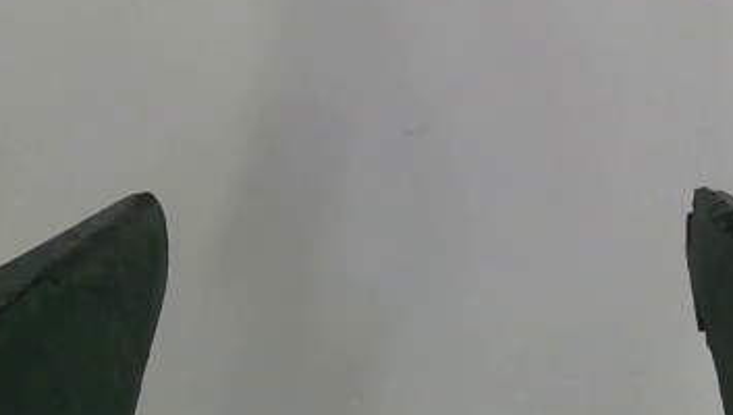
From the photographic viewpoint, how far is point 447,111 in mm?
267

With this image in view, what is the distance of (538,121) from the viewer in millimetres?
263

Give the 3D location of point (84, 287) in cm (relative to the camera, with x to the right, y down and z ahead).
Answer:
(-3.5, 1.0, 11.6)

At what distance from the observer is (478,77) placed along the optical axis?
27.1 cm

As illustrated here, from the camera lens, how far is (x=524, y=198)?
0.253m

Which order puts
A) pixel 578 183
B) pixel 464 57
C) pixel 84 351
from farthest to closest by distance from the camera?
pixel 464 57 → pixel 578 183 → pixel 84 351

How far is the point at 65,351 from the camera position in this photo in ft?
0.366

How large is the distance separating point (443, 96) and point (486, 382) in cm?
8.8

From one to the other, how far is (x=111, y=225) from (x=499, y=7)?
0.187 meters

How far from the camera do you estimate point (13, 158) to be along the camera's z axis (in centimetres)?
26.7

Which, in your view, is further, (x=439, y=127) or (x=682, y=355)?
(x=439, y=127)

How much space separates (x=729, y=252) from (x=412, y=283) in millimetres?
123

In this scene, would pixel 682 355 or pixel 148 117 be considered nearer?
pixel 682 355

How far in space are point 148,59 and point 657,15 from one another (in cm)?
16.3

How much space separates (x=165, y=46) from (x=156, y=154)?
39 mm

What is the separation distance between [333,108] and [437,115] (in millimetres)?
31

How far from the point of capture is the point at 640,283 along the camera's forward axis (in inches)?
9.41

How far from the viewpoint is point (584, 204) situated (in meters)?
0.251

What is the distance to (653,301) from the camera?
0.775 ft

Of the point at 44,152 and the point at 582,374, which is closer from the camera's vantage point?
the point at 582,374

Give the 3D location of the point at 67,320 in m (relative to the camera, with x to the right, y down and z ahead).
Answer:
(-0.036, 0.013, 0.112)

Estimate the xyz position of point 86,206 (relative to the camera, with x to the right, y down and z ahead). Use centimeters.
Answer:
(-7.8, -0.1, 25.9)

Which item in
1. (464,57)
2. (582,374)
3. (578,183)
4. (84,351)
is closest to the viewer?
(84,351)
